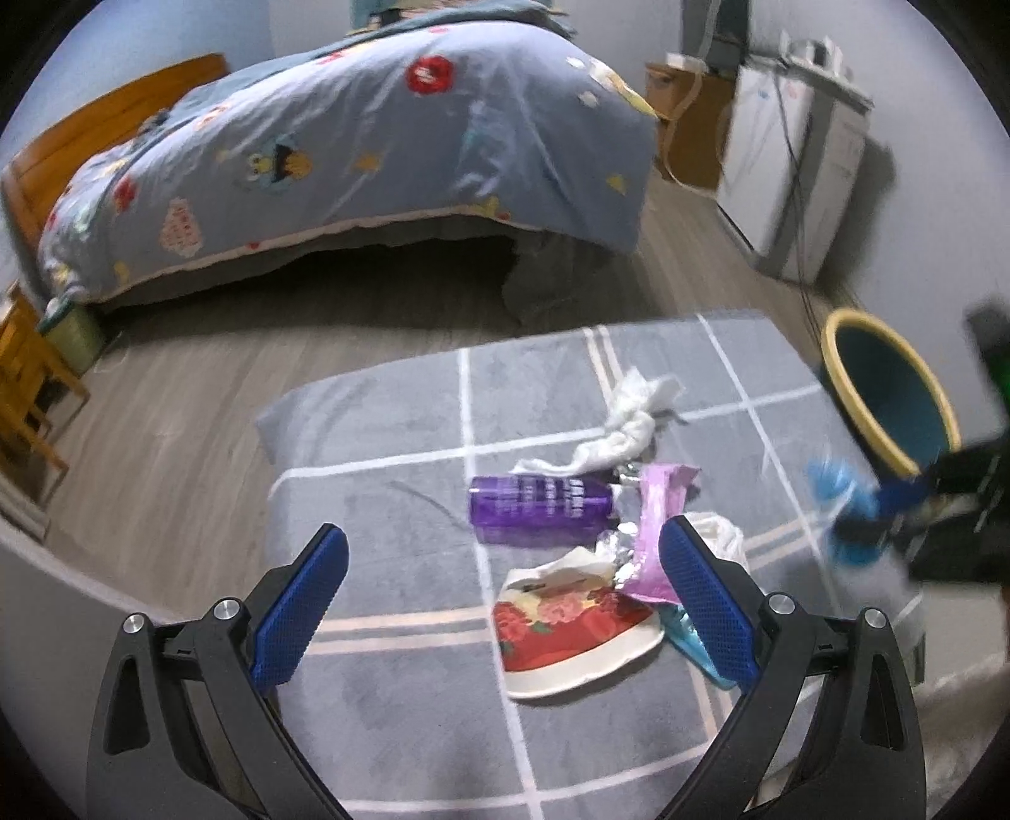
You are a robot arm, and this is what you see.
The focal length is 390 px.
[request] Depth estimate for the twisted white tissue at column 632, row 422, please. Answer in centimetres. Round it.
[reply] I'd say 26 centimetres.
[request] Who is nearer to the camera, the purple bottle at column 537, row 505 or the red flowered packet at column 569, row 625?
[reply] Going with the red flowered packet.
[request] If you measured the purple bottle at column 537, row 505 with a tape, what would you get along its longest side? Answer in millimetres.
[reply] It comes to about 92 millimetres.
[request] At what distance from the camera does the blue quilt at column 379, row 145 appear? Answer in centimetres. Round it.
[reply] Maybe 49 centimetres.
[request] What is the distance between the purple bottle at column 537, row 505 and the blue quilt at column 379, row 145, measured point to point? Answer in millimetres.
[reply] roughly 592 millimetres
